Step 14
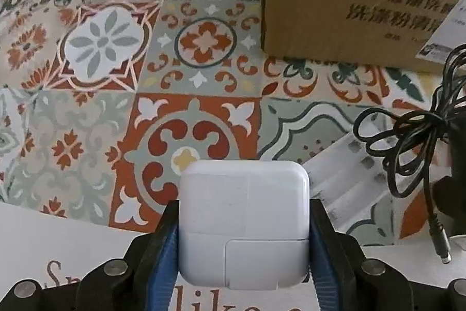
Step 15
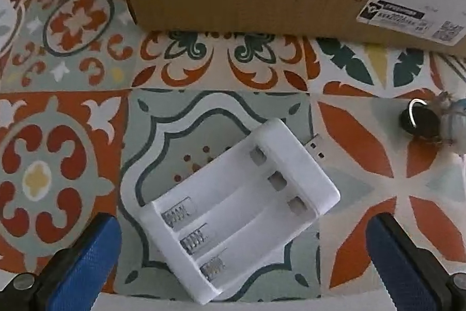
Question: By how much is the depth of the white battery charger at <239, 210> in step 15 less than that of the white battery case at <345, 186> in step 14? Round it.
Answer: 2 in.

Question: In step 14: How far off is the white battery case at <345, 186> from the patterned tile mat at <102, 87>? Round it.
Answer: Approx. 8 in.

